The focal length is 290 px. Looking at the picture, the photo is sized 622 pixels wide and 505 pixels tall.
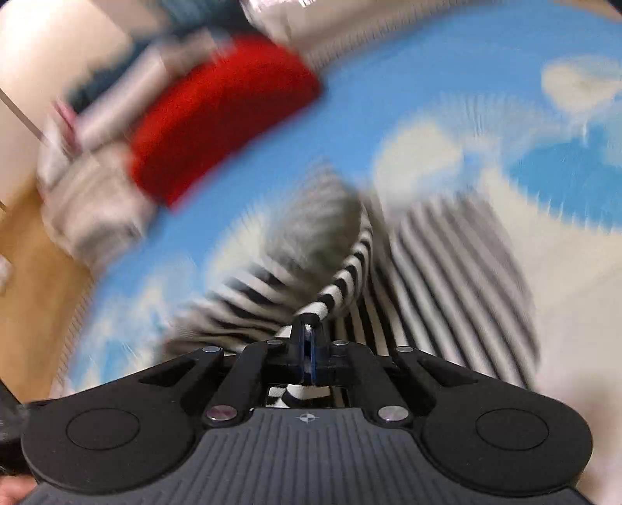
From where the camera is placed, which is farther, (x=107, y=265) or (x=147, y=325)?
(x=107, y=265)

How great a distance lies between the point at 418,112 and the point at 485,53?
0.241m

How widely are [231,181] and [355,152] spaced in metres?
0.348

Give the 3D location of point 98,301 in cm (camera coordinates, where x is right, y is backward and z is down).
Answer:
(-75.7, -85.6, 14.9)

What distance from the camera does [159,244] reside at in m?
0.722

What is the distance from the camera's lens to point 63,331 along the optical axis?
851mm

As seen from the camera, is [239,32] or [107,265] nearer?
[239,32]

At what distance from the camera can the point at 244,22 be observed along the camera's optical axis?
2.000 feet

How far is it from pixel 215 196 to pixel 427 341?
59.5 cm

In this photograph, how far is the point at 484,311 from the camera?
170 mm

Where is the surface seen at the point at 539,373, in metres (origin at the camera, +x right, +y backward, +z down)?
(0.140, -0.122, 0.068)

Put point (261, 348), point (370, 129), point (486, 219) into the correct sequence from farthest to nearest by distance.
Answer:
point (370, 129), point (486, 219), point (261, 348)

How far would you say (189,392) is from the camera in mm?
63

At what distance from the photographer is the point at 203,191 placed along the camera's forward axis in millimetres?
746

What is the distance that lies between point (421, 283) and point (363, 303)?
0.051 m

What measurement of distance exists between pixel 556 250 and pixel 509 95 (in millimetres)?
270

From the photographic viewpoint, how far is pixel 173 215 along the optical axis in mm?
796

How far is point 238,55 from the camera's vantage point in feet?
1.992

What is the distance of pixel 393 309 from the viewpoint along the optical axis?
21.8cm

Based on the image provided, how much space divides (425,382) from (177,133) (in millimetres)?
760

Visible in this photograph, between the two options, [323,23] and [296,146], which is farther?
[323,23]

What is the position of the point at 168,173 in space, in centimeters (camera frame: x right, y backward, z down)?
(-38.8, -73.0, -24.5)

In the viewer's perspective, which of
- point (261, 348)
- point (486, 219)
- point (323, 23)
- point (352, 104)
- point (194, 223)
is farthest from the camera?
point (323, 23)
